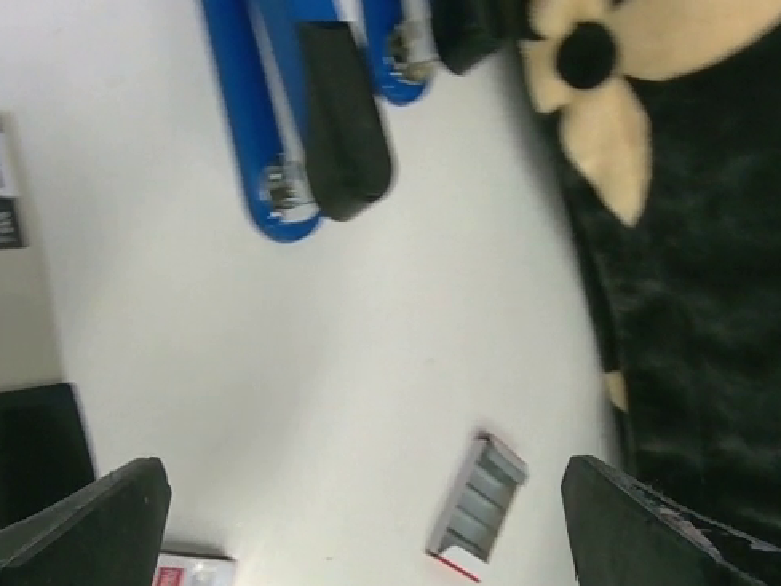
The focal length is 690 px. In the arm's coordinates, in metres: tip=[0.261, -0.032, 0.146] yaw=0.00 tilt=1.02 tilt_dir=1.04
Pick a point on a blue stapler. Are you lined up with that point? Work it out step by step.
Blue stapler: pixel (309, 131)
Spot straight below the gripper: (132, 422)
Error right in the image ≈ 0.049 m
Error up in the image ≈ 0.104 m
Image right, in the arm's axes = (cos(yaw), sin(yaw)) = (cos(0.00), sin(0.00)) = (1.000, 0.000)
Image up, in the arm's axes = (-sin(yaw), cos(yaw)) = (0.000, 1.000)
Move = error right * image right + error up * image up = 0.049 * (1.000, 0.000) + 0.104 * (0.000, 1.000) = (0.049, 0.104) m
Goal = tip + move = (0.261, -0.032) + (0.049, 0.104) = (0.310, 0.072) m
Distance to move = sqrt(0.049^2 + 0.104^2) = 0.115 m
Lined up (within 0.02 m)? 0.115 >= 0.02, so no
